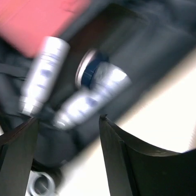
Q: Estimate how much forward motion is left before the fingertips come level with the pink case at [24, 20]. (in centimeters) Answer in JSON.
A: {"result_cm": 21.4}
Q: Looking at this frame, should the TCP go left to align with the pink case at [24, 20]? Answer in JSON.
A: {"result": true}
